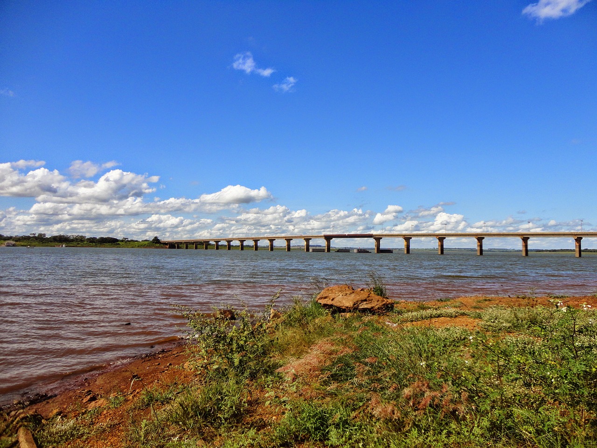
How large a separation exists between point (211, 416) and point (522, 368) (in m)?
4.06

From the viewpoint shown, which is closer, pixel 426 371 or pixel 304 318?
pixel 426 371

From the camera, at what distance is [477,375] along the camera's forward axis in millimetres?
4023

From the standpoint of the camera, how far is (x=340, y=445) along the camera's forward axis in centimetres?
371

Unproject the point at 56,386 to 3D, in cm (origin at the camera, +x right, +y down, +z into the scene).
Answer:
(-498, 333, 687)

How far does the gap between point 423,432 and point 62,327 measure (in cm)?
1190

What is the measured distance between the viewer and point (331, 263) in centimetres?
5447

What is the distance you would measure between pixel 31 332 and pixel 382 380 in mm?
11112

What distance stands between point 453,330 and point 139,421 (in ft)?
17.8

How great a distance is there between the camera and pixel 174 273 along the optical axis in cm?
3148

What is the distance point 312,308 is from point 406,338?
494 cm

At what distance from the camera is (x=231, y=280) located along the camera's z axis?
83.2 feet

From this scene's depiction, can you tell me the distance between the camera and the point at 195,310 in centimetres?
1392

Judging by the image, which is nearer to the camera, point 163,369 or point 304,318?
point 163,369

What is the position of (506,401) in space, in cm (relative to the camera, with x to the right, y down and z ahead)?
(231, 197, 371)

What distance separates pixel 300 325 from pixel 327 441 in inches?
184

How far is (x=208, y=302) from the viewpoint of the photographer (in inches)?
620

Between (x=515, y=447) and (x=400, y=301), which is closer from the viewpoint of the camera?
(x=515, y=447)

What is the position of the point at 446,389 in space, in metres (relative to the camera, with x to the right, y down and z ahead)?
(1.73, 1.93, 3.89)

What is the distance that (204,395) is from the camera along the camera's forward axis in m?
4.77

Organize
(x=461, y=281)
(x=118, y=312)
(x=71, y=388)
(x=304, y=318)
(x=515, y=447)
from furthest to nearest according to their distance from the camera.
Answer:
(x=461, y=281) > (x=118, y=312) > (x=304, y=318) > (x=71, y=388) > (x=515, y=447)

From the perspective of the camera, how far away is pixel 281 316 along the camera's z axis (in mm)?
9797

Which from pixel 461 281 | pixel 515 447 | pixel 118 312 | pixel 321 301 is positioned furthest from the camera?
pixel 461 281
